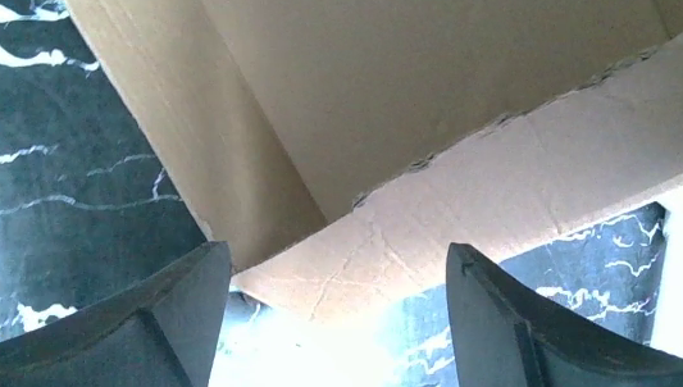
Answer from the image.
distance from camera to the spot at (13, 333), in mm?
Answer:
218 mm.
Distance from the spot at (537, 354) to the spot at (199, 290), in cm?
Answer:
7.3 cm.
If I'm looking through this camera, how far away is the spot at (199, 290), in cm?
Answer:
12.1 cm.
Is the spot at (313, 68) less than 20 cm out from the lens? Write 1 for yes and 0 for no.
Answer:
0
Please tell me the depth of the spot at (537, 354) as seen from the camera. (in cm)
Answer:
7.6 cm.
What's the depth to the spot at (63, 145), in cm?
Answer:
23.5 cm.
